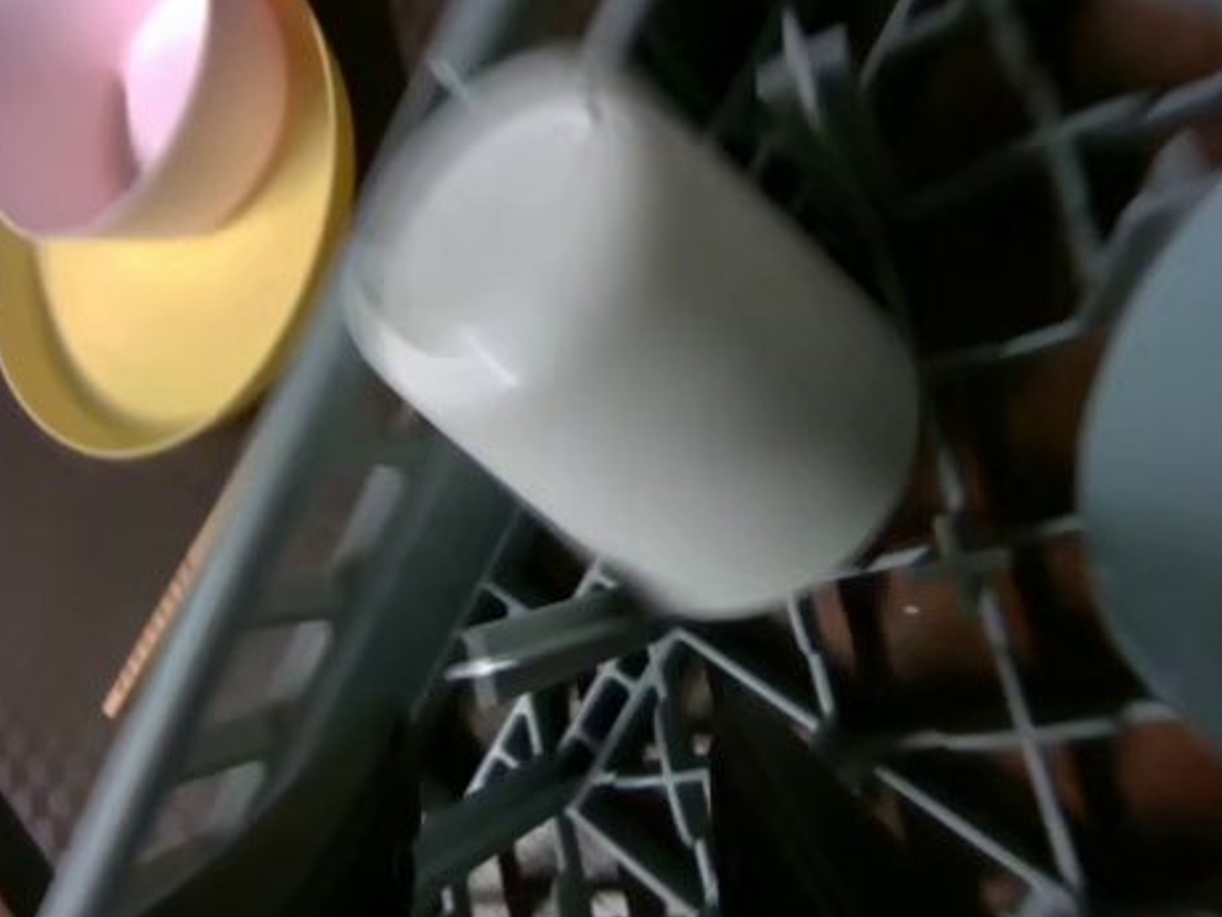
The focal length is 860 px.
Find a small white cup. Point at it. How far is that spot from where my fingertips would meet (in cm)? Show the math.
Where the fingertips would meet: at (544, 765), depth ≈ 9.5 cm
Small white cup: at (611, 319), depth ≈ 11.7 cm
Ahead = object depth − fingertip depth = 11.7 − 9.5 = 2.2 cm
Right of the fingertips ≈ 0.9 cm
Down from the fingertips ≈ -5.3 cm
Distance = √(ahead² + right² + down²) = √(2.2² + 0.9² + (-5.3)²) = 5.8 cm
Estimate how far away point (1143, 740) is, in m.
0.164
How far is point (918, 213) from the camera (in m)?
0.197
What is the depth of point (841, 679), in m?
0.191
